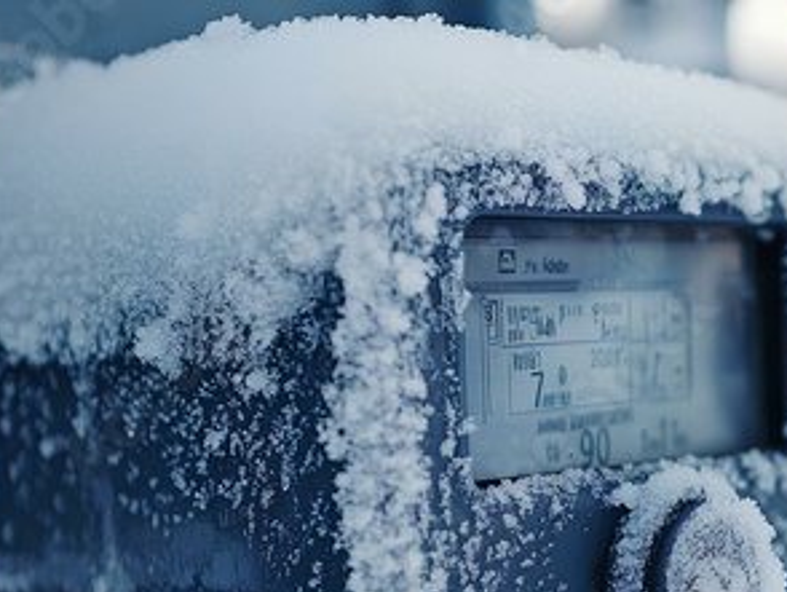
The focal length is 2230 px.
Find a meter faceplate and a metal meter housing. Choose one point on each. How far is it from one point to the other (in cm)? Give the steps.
Meter faceplate: at (611, 344), depth: about 65.2 cm
Metal meter housing: at (614, 437), depth: about 64.8 cm
Difference in the image plane: about 2.7 cm
Depth difference = 65.2 - 64.8 = 0.4 cm
Total distance = sqrt(difference in the image plane^2 + depth difference^2) = sqrt(2.7^2 + 0.4^2) = 2.7 cm
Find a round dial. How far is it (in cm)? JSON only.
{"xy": [691, 577], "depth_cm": 61.4}
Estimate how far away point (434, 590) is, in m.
0.573
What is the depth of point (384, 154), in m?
0.567
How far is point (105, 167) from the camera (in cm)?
62.8
